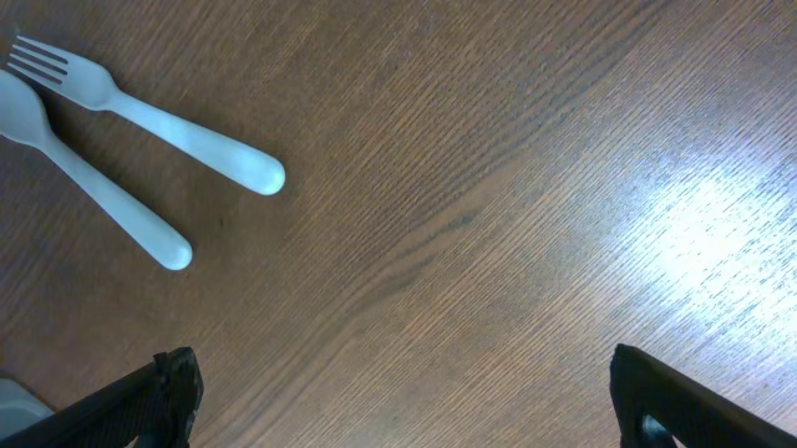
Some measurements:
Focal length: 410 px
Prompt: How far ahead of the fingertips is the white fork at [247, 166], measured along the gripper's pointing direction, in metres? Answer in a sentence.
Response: Projected onto the approach axis, the distance from the fingertips to the white fork at [247, 166] comes to 0.145 m.

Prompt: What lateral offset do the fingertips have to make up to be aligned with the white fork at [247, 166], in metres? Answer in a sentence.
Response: The side offset from the fingertips to the white fork at [247, 166] works out to 0.083 m left.

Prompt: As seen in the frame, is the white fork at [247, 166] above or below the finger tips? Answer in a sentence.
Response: The white fork at [247, 166] appears above the finger tips in the frame.

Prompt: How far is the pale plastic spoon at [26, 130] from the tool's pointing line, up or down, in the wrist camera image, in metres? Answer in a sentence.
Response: In the eye-in-hand camera, the up/down gap between the gripper's aim and the pale plastic spoon at [26, 130] is 0.024 m up.

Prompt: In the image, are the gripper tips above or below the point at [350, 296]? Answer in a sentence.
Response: The gripper tips appear below the point at [350, 296] in the image.

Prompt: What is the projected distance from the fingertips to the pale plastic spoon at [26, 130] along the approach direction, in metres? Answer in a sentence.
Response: The remaining forward travel before the fingers are even with the pale plastic spoon at [26, 130] is 0.157 m.

